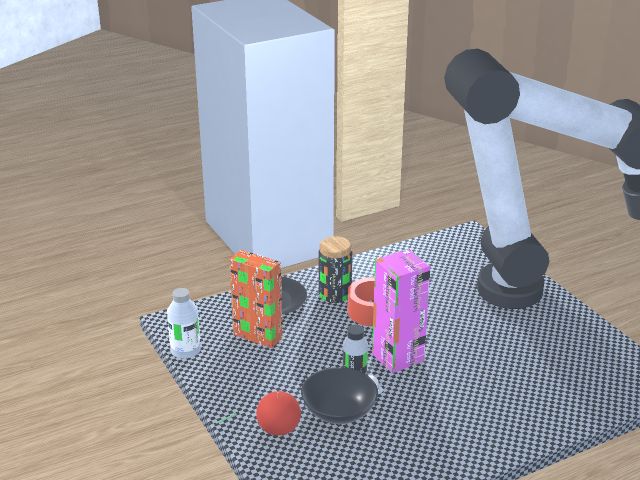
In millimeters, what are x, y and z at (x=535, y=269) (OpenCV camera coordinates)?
(423, 58, 2002)

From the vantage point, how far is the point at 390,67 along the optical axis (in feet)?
11.73

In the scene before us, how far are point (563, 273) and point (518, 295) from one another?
5.093 ft

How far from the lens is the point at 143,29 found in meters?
5.42

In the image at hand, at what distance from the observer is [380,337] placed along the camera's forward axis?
1.86 metres

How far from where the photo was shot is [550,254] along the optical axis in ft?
11.83

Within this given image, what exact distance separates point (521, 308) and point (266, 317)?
0.52 m

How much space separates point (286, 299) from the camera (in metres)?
2.06

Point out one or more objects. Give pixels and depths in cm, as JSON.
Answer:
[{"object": "box", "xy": [256, 298], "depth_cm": 188.1}]

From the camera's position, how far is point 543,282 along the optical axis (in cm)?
205.6

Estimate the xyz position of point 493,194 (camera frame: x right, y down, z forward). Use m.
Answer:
(0.327, -0.086, 1.918)

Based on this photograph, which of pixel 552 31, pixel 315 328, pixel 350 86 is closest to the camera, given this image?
pixel 315 328

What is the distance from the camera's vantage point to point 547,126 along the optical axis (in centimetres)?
188.1

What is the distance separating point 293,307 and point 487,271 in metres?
0.41

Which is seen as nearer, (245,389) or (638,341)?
(245,389)

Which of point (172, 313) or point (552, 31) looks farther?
point (552, 31)

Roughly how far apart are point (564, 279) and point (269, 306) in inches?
72.65

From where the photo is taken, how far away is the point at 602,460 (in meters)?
2.72
